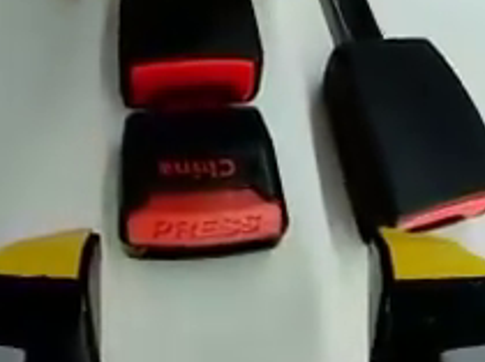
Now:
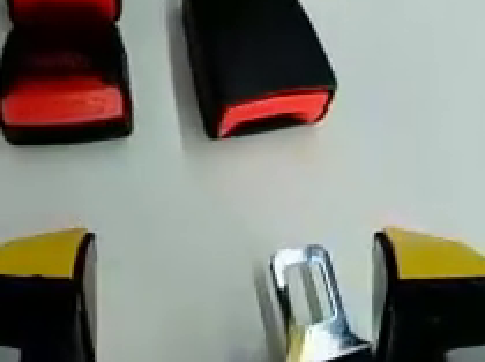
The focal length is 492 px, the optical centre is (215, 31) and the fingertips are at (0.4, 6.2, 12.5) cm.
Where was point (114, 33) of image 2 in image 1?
[257, 120]
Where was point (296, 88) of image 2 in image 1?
[470, 192]
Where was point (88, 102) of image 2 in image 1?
[241, 220]
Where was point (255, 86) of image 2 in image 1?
[425, 186]
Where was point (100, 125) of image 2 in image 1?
[252, 242]
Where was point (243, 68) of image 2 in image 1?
[409, 163]
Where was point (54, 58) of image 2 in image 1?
[193, 165]
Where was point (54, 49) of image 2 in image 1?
[192, 154]
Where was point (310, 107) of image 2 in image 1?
[478, 207]
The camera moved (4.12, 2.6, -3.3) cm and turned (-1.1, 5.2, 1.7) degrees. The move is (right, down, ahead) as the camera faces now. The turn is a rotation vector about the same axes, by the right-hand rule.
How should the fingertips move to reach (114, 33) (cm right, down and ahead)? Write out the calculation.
Match in image 1: (257, 120)
Lens distortion: small
Without the rotation = (257, 120) rotated by (1.1, -5.2, -1.7) degrees = (215, 109)
Parallax in x = 215 - 114 = 101 px
Pixels from centre = 215 - 215 = 0 px
Depth = (focal length * move right - pixels from centre * move ahead) / parallax = (492 * 4.12 - 0 * (-3.3)) / 101 = (2027.04 - 0) / 101 = 2027.04 / 101 = 20.1 cm
Right of the camera = (x - centre x) * depth / focal length = (114 - 215) * 20.1 / 492 = -4.1 cm
Down from the camera = (y - centre y) * depth / focal length = (33 - 31) * 20.1 / 492 = 0.1 cm
From the fingertips = (right, down, depth) - fingertips = (-4.1, 0.1, 20.1) - (0.4, 6.2, 12.5) = (-4.5, -6.1, 7.6) cm
Would the fingertips close on that exact spot? no
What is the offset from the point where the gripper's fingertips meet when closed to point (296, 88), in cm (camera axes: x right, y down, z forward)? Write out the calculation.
Match in image 1: (470, 192)
Lens distortion: too large to triangulate
Estimated depth: about 18.0 cm
Right of the camera = (x - centre x) * depth / focal length = (296 - 215) * 18.0 / 492 = 3.0 cm
Down from the camera = (y - centre y) * depth / focal length = (88 - 31) * 18.0 / 492 = 2.1 cm
From the fingertips = (right, down, depth) - fingertips = (3.0, 2.1, 18.0) - (0.4, 6.2, 12.5) = (2.6, -4.1, 5.5) cm
Would the fingertips close on that exact spot? no
